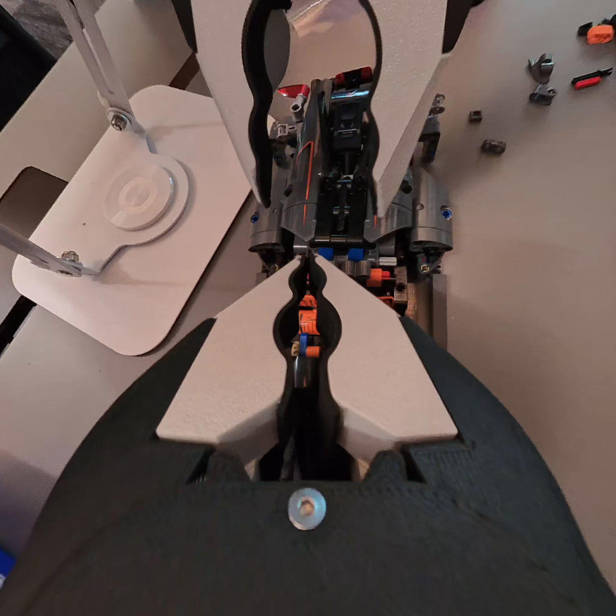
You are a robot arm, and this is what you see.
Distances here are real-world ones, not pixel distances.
[INFO] distance from point (361, 306) to point (441, 121): 213mm.
[INFO] which farther point (398, 327) vs point (530, 324): Point (530, 324).
[INFO] distance from point (398, 327) to point (340, 3): 349mm.
[INFO] front-most of point (361, 306), point (441, 121): Point (361, 306).
[INFO] point (602, 249) distance to camera: 192mm.
[INFO] distance camera to point (323, 477): 157mm.
